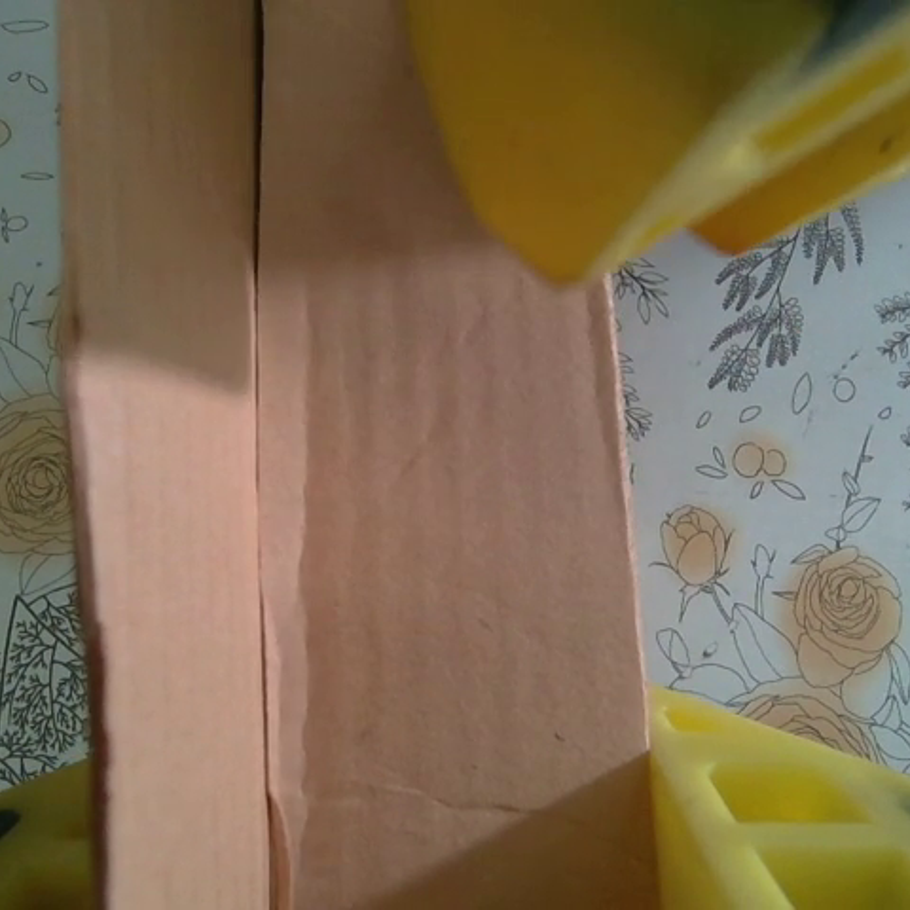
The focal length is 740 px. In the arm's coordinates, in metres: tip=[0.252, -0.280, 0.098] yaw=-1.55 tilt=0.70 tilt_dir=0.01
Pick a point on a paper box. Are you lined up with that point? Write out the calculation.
Paper box: pixel (444, 571)
Going straight down, the gripper lands at: (464, 726)
Error right in the image ≈ -0.002 m
Error up in the image ≈ 0.017 m
Image right, in the arm's axes = (cos(yaw), sin(yaw)) = (cos(-1.55), sin(-1.55)) = (0.021, -1.000)
Image up, in the arm's axes = (-sin(yaw), cos(yaw)) = (1.000, 0.021)
Move = error right × image right + error up × image up = -0.002 × (0.021, -1.000) + 0.017 × (1.000, 0.021) = (0.017, 0.002) m
Target = tip + move = (0.252, -0.280) + (0.017, 0.002) = (0.269, -0.278) m
Distance to move = √(0.017² + 0.002²) = 0.017 m
Lined up (within 0.02 m)? 0.017 < 0.02, so yes
